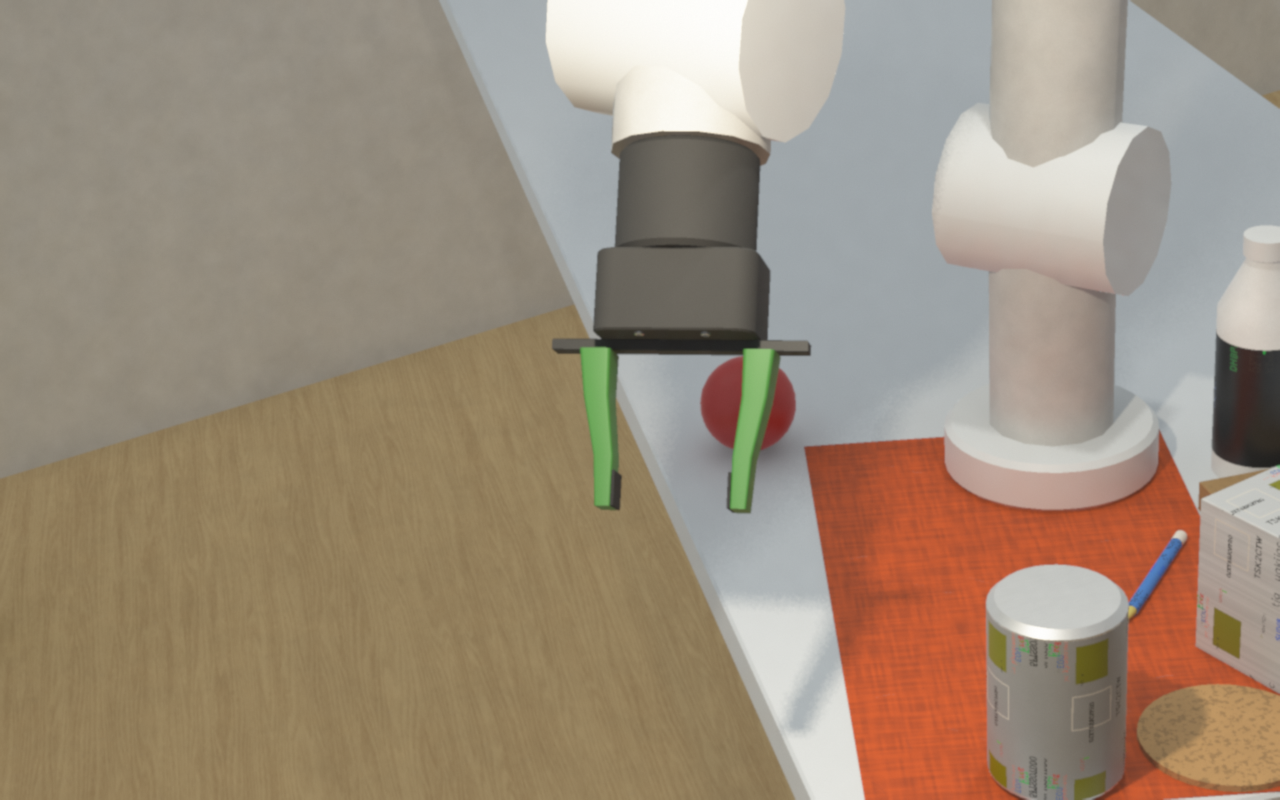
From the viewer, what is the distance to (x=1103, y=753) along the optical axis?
1271 millimetres

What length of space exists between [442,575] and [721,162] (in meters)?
2.235

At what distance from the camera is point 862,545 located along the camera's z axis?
1547mm

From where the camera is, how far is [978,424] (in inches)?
63.43

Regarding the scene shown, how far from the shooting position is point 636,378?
1.795 metres

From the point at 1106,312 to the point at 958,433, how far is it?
0.425 feet

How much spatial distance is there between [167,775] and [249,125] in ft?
3.903

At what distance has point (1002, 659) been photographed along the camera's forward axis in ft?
4.129

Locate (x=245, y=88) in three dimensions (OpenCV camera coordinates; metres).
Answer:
(-0.615, -0.486, 3.745)

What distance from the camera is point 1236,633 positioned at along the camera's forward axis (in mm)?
1377

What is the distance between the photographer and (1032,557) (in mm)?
1518

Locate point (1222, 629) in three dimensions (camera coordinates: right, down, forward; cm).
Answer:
(33.6, 13.3, 138.7)

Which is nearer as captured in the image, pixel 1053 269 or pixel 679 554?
pixel 1053 269

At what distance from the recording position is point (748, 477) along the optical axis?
47.20 inches

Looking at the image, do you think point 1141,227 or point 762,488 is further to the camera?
point 762,488

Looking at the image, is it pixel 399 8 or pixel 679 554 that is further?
pixel 399 8

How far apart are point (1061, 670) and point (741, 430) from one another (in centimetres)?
21.2
